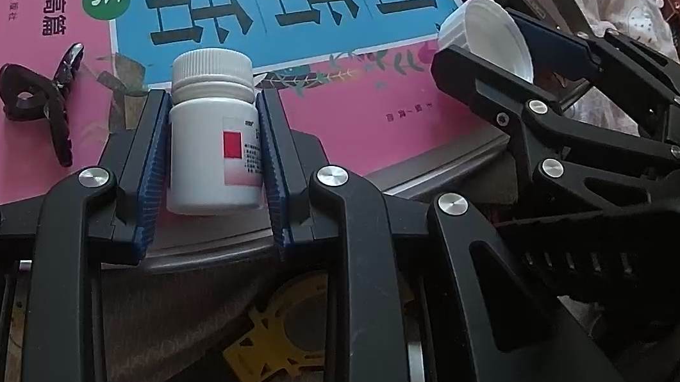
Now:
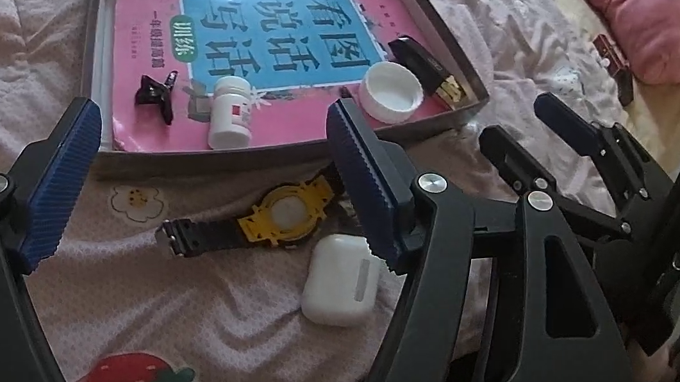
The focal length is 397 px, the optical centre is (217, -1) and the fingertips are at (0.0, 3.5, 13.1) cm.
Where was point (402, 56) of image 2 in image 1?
out of view
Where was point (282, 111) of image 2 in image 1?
[304, 110]
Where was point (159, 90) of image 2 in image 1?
[41, 94]
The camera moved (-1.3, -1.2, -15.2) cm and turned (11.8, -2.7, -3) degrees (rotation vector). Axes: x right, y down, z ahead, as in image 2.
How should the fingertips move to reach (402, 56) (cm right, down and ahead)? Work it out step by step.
Same point in image 1: out of view, so can't triangulate
Depth ≈ 31.3 cm
Right of the camera ≈ 16.0 cm
Down from the camera ≈ 4.9 cm
From the fingertips = (right, down, depth) - fingertips = (16.0, 4.9, 31.3) - (0.0, 3.5, 13.1) = (16.0, 1.4, 18.2) cm
Between the fingers? no
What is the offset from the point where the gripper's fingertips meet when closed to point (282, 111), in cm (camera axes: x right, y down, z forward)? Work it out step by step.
Same point in image 1: (304, 110)
Lens distortion: small
Without the rotation = (304, 110) rotated by (-11.8, 2.7, 3) degrees = (324, 213)
Disparity in y = 213 - 111 = 102 px
Pixels from centre = 213 - (-1) = 214 px
Depth = (focal length * move down - pixels from centre * move ahead) / disparity = (397 * (-1.2) - 214 * (-15.2)) / 102 = (-476.4 - (-3252.8)) / 102 = 2776.4 / 102 = 27.2 cm
Right of the camera ≈ 4.6 cm
Down from the camera ≈ 7.9 cm
From the fingertips = (right, down, depth) - fingertips = (4.6, 7.9, 27.2) - (0.0, 3.5, 13.1) = (4.6, 4.4, 14.1) cm
Between the fingers? no
